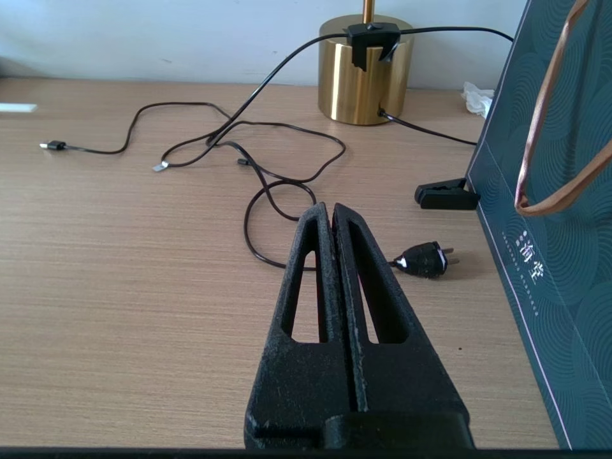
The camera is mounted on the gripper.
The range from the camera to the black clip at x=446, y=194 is 43.4 centimetres.
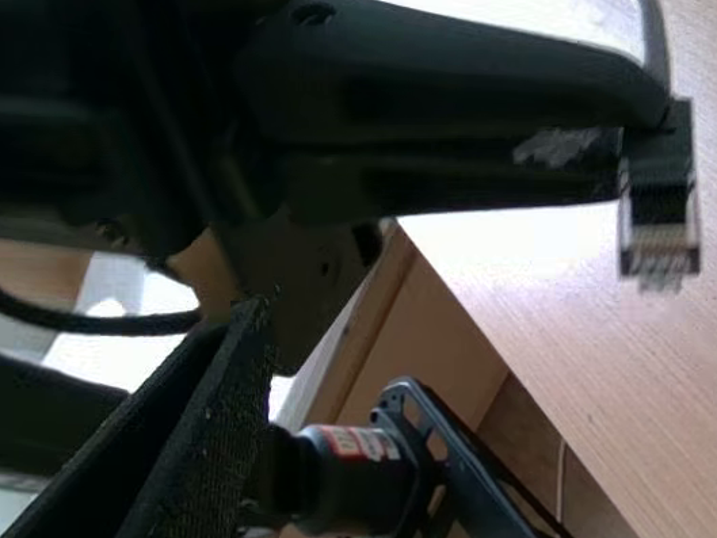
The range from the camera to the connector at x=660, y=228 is 13.0 centimetres.
